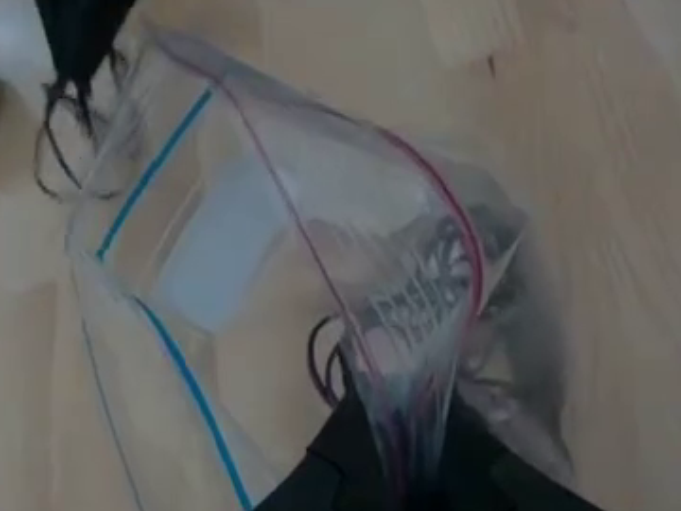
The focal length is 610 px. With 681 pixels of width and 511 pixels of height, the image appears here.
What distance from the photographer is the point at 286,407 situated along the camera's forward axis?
9.67 inches

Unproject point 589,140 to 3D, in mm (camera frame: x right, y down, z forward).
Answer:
(103, -47, 256)

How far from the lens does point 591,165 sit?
251 mm

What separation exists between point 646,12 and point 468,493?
0.905ft

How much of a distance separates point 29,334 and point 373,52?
22.2cm

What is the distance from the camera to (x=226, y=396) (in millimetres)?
256

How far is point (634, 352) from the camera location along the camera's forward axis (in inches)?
8.46

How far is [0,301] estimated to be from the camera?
0.32 m

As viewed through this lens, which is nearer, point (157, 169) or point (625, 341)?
point (625, 341)

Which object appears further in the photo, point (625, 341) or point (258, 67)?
point (258, 67)

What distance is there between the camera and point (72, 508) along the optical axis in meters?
0.25

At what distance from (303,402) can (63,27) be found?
0.17 metres

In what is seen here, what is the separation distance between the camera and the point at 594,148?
0.25 meters

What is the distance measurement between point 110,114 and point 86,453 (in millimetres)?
185

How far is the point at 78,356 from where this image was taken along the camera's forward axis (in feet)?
0.94

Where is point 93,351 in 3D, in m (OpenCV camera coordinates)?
(-0.116, 0.045, 0.286)
